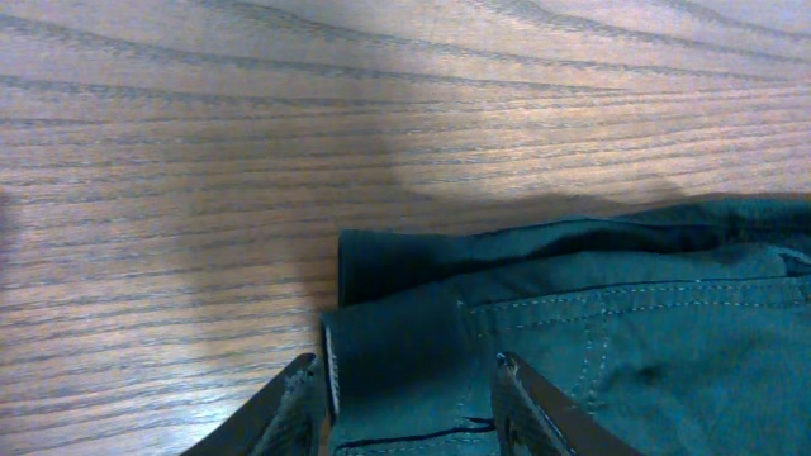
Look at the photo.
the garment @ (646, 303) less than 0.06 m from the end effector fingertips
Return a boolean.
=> false
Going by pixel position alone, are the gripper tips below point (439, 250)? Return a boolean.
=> true
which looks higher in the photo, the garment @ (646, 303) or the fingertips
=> the garment @ (646, 303)
